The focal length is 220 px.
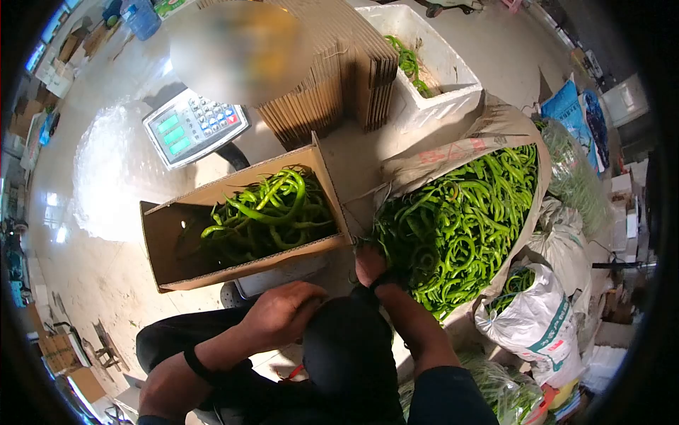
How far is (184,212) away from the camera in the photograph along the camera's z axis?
441 millimetres

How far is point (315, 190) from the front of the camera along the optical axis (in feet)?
1.68

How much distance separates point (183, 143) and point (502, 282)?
113.1 centimetres

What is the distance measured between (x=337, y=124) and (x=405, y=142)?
0.27 meters

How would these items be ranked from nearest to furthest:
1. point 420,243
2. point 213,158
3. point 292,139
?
point 420,243, point 292,139, point 213,158

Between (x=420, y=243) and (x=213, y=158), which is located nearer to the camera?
(x=420, y=243)

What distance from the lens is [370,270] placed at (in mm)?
595

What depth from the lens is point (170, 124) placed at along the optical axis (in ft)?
1.17

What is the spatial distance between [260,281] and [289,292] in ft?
1.26

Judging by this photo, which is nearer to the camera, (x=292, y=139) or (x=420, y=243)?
(x=420, y=243)

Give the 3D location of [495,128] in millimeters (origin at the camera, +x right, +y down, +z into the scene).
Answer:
(572, -251, 572)

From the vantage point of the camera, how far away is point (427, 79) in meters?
0.80

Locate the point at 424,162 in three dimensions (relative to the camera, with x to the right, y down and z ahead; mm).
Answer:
(292, -119, 637)

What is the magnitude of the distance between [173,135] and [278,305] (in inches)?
16.41

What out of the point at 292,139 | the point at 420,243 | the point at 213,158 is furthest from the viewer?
the point at 213,158

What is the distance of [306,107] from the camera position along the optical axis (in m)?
0.51

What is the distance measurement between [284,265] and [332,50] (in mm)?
556

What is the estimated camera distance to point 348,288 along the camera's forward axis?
66.8 centimetres

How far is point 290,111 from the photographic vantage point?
49.6 centimetres

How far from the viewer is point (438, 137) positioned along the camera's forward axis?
77.4 centimetres

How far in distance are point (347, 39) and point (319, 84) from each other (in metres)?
0.13

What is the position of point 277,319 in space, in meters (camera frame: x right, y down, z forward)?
(-0.065, 0.144, 0.228)

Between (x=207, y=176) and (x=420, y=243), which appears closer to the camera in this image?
(x=420, y=243)
